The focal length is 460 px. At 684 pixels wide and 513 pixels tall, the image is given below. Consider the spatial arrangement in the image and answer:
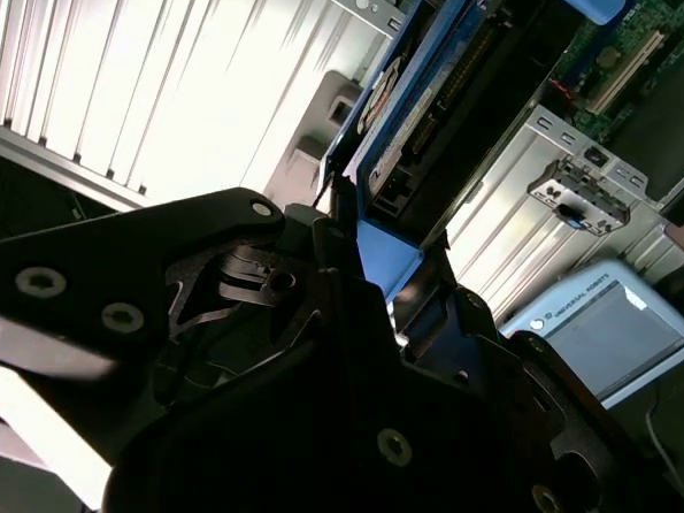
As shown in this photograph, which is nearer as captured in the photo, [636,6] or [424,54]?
[424,54]

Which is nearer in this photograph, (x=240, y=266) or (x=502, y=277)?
(x=240, y=266)

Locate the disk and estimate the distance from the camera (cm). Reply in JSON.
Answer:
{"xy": [431, 130], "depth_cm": 13.3}

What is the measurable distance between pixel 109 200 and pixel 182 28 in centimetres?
22.5

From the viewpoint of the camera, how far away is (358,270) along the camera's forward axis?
0.350 ft

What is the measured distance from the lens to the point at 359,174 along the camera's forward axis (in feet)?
0.520

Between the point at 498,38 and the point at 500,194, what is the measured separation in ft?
1.436

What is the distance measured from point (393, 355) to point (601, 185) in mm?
387

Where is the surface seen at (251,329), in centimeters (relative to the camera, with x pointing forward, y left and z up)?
(168.1, 33.4, -26.9)

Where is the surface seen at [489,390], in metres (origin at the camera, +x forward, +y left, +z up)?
(0.089, -0.029, -0.026)

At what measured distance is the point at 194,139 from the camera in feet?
1.682

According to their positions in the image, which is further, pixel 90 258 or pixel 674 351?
pixel 674 351

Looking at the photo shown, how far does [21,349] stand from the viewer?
6.3 centimetres

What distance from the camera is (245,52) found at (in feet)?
1.524

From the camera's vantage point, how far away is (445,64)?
0.427 feet

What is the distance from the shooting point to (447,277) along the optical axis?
133mm

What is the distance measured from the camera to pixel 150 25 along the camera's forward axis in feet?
1.492

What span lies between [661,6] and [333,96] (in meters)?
0.319
